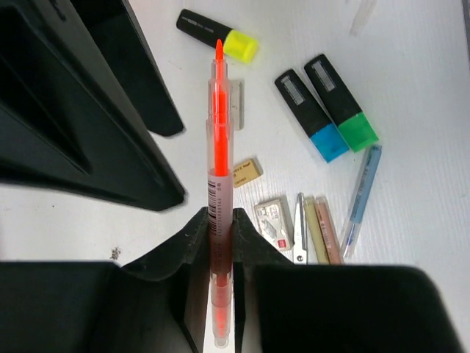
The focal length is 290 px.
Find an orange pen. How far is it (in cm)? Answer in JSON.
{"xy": [219, 130], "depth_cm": 9.6}
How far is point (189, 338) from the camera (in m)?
0.075
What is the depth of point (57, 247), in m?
0.449
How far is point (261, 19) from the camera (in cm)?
31.5
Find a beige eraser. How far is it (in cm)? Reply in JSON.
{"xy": [245, 172], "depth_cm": 32.3}
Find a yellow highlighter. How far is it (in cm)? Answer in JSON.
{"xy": [240, 45], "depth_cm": 31.0}
